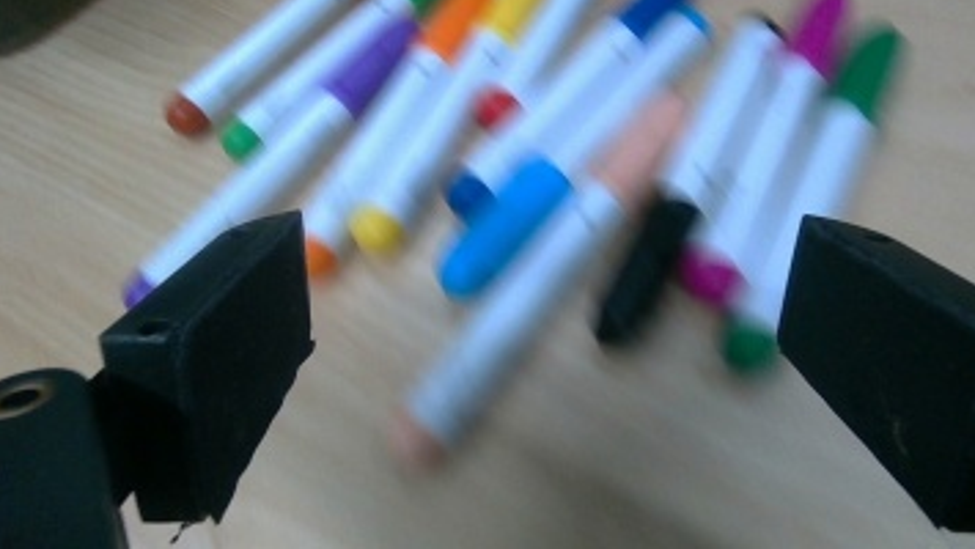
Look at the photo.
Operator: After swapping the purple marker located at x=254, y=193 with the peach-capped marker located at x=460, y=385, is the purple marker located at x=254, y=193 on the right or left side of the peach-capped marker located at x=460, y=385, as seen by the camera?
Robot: right
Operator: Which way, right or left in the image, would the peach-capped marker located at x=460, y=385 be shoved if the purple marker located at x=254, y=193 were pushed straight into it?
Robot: right
